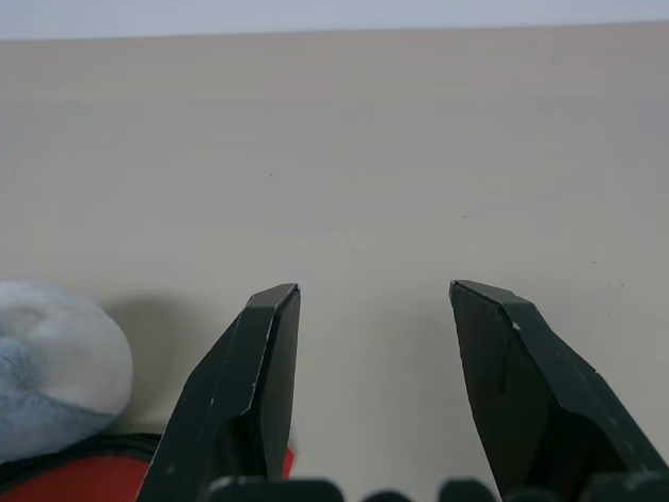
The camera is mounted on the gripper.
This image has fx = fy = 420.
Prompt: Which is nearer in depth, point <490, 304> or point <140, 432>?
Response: point <490, 304>

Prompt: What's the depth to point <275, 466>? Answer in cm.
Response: 6.9

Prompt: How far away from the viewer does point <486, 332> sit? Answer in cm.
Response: 8.1

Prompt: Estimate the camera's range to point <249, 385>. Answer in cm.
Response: 6.2

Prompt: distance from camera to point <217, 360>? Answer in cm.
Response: 6.7

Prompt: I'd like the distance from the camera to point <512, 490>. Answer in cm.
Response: 7.0

